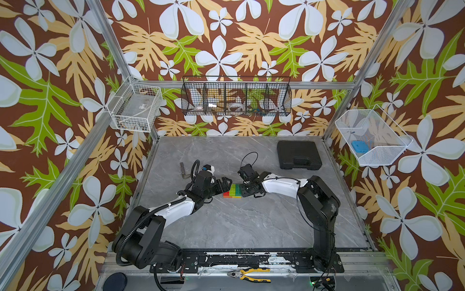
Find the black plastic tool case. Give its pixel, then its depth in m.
(291, 156), 1.068 m
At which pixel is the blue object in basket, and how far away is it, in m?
(360, 146), 0.818 m
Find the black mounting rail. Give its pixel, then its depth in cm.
(292, 260), 77.3 cm
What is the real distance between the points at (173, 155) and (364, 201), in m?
1.095
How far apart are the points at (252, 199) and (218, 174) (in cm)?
25.3
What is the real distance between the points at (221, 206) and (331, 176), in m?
0.667
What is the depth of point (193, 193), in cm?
71.3
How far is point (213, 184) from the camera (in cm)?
76.3
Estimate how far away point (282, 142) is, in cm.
113.0
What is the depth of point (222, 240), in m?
0.818
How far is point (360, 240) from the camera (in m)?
0.824
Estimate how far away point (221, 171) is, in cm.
106.4
